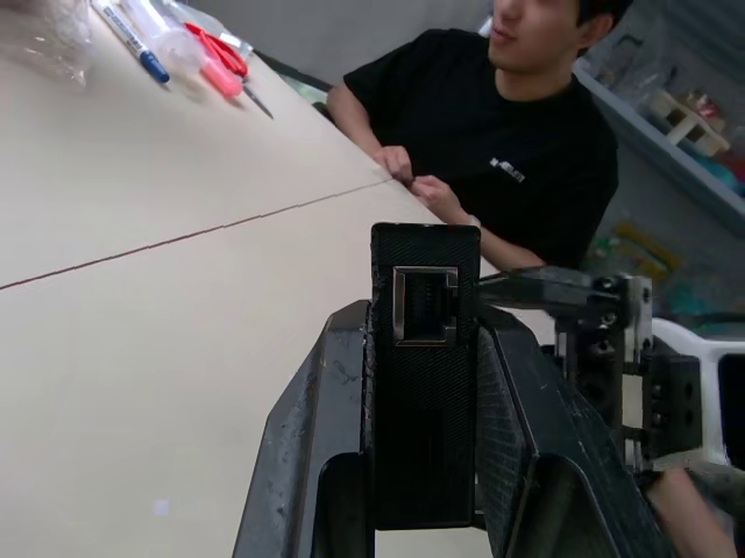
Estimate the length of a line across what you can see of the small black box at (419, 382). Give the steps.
Real span ≈ 5.9 cm
Endpoints: (417, 527), (423, 224)
Span in the image = √((423 − 417)² + (527 − 224)²) = 303 px
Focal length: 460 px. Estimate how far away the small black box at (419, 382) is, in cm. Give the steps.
Depth = focal length × real span / span in the image = 460 × 5.9 / 303 = 9.0 cm
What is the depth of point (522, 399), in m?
0.066
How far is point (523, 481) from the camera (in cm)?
6.1
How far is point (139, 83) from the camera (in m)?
0.384
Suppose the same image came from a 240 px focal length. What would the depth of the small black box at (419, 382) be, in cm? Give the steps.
Depth = focal length × real span / span in the image = 240 × 5.9 / 303 = 4.7 cm
